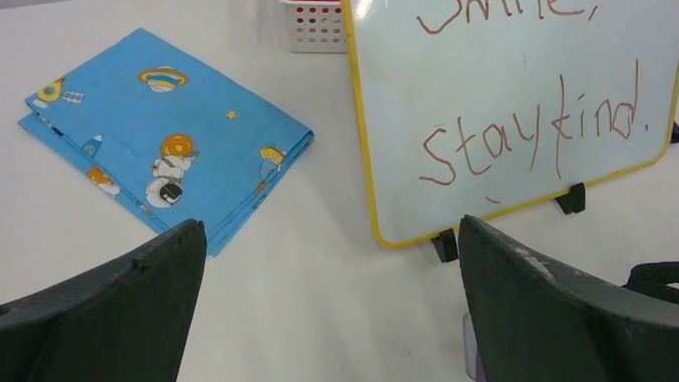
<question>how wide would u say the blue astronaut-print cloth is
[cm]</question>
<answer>18.7 cm</answer>
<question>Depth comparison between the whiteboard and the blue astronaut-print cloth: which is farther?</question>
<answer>the blue astronaut-print cloth</answer>
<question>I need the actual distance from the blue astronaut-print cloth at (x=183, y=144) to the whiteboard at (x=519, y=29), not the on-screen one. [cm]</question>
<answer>34.5 cm</answer>
